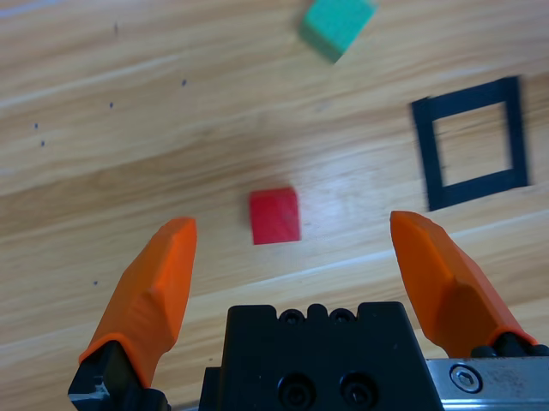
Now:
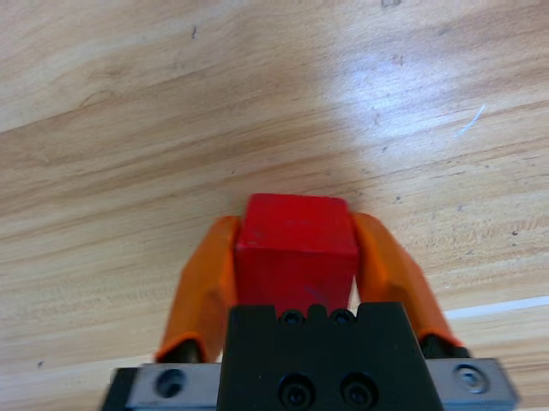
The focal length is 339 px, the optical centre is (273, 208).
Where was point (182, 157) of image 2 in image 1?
[229, 171]
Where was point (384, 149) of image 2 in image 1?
[319, 167]
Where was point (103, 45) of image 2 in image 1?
[203, 123]
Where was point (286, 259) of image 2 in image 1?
[280, 202]
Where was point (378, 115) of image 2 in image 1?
[315, 152]
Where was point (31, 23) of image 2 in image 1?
[175, 114]
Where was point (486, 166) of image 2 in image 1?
[363, 175]
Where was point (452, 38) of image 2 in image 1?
[340, 124]
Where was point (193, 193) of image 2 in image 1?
[232, 189]
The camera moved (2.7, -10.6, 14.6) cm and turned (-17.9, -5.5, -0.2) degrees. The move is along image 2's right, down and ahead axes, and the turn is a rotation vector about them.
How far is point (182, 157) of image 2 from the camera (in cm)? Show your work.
Match in image 1: (229, 171)
Lens distortion: small
Without the rotation = (229, 171) rotated by (17.9, 5.5, 0.2) degrees = (260, 57)
Shift in y = 57 - 157 = -100 px
Pixels from centre = 57 - 208 = -151 px
Depth = (focal length × move down - pixels from centre × move ahead) / shift = (339 × (-10.6) - (-151) × 14.6) / (-100) = (-3593.4 - (-2204.6)) / (-100) = -1388.8 / (-100) = 13.9 cm
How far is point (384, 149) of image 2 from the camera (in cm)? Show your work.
Match in image 1: (319, 167)
Lens distortion: small
Without the rotation = (319, 167) rotated by (17.9, 5.5, 0.2) degrees = (359, 50)
Shift in y = 50 - 149 = -99 px
Pixels from centre = 50 - 208 = -158 px
Depth = (focal length × move down - pixels from centre × move ahead) / shift = (339 × (-10.6) - (-158) × 14.6) / (-99) = (-3593.4 - (-2306.8)) / (-99) = -1286.6 / (-99) = 13.0 cm
